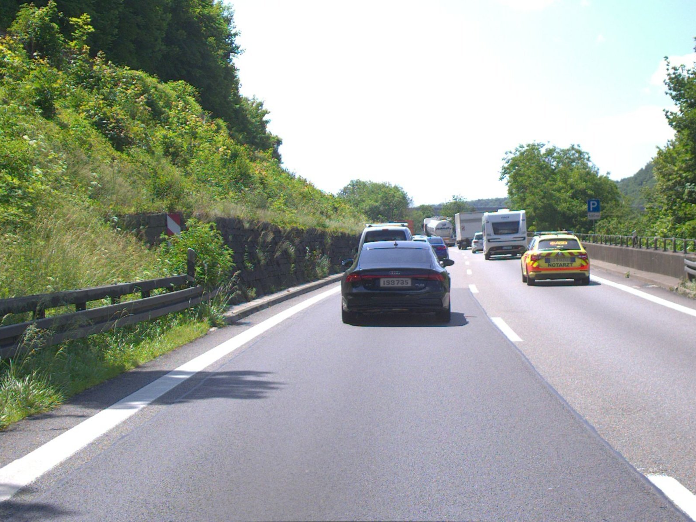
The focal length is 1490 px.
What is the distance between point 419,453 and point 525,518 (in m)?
2.52

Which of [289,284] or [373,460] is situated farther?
[289,284]

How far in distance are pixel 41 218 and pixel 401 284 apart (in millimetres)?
5888

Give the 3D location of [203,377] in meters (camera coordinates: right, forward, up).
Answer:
(-1.56, 16.11, -1.25)

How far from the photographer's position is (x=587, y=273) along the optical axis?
137 ft

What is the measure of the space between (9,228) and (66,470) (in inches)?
493

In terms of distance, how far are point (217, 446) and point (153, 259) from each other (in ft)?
49.5

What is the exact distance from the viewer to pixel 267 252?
120 ft

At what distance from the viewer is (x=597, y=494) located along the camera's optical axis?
880cm

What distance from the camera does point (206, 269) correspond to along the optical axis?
25.2 metres

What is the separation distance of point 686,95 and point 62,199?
30.5 meters

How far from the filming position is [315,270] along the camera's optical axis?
45.7 metres

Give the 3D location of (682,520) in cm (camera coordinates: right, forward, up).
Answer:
(181, 807, -139)

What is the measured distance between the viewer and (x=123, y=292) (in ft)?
64.6

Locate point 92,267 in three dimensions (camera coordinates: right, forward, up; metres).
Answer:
(-3.58, 20.89, -0.09)

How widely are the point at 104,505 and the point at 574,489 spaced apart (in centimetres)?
280

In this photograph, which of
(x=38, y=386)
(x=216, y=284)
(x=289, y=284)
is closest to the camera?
(x=38, y=386)

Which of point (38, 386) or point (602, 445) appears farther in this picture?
point (38, 386)

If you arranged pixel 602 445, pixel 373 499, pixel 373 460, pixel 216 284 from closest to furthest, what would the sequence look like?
pixel 373 499
pixel 373 460
pixel 602 445
pixel 216 284

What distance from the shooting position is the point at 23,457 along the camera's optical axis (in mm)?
10274

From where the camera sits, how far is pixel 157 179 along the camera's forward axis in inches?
1340

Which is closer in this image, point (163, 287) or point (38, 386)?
point (38, 386)

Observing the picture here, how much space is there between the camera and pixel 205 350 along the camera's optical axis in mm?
19485
